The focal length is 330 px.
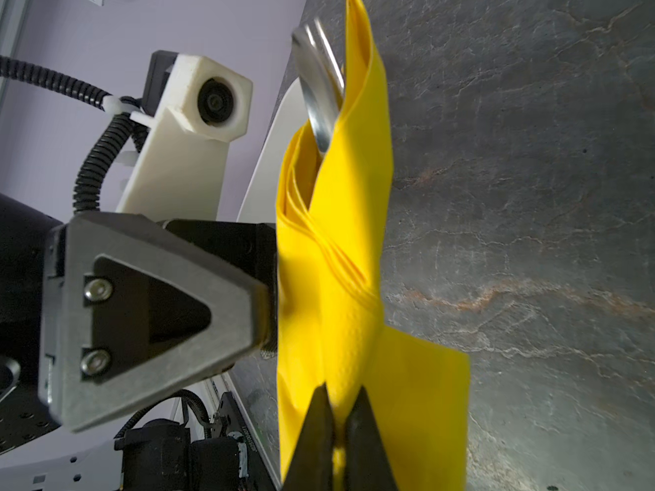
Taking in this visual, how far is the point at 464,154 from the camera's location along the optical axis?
0.885ft

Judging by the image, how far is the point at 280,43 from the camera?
634 mm

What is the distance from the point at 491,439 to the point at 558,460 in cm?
3.7

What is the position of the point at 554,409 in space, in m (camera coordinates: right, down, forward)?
(0.130, 0.087, 0.197)

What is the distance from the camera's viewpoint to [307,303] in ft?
0.299

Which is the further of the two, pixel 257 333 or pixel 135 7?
pixel 135 7

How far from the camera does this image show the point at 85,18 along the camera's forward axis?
49.1cm

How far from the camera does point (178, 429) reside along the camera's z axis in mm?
415

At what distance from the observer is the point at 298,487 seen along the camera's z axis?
2.58 inches

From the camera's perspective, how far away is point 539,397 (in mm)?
203

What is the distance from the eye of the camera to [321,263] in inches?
3.40

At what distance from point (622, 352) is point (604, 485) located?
0.204 feet

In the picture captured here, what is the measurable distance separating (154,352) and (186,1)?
626 millimetres

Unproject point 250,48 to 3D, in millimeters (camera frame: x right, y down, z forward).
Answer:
(-146, -353, 612)

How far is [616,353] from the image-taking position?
6.98 inches

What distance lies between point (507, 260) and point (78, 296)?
23.6 cm

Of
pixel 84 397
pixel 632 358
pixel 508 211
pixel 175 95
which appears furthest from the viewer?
pixel 508 211

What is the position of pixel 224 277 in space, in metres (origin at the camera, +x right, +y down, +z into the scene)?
(-0.028, 0.008, 0.093)

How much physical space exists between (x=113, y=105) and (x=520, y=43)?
281 mm

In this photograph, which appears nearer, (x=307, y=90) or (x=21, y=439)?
(x=307, y=90)

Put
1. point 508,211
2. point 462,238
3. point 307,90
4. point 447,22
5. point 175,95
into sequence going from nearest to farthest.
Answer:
point 307,90 < point 175,95 < point 508,211 < point 462,238 < point 447,22

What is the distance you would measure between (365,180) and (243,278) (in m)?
0.042

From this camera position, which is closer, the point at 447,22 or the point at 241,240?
the point at 241,240
